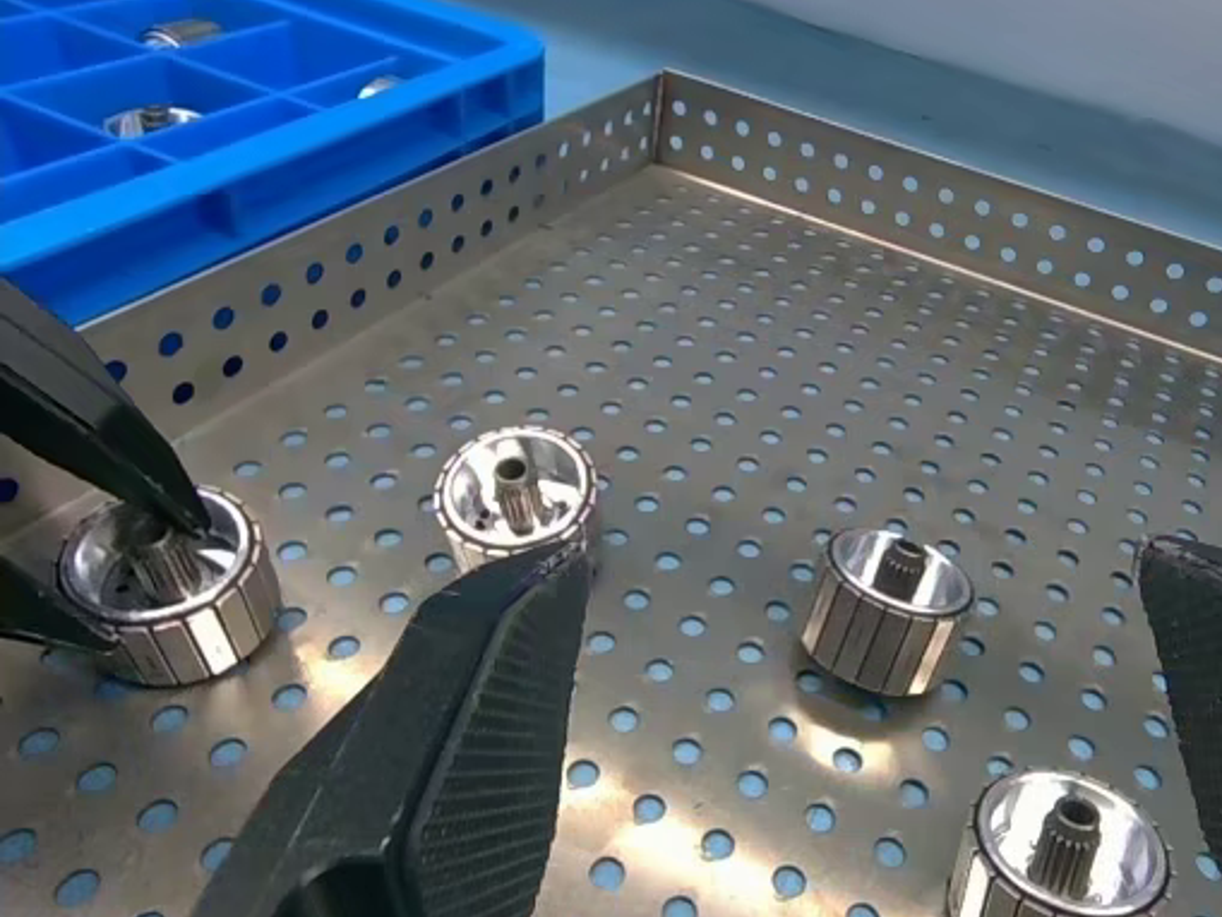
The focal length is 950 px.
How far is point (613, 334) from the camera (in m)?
0.34
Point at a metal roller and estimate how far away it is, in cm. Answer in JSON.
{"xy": [889, 606], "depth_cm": 20.9}
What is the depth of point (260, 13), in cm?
44.1
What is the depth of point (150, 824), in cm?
18.0
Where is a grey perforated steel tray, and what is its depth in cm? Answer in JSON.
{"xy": [798, 325], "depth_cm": 35.9}
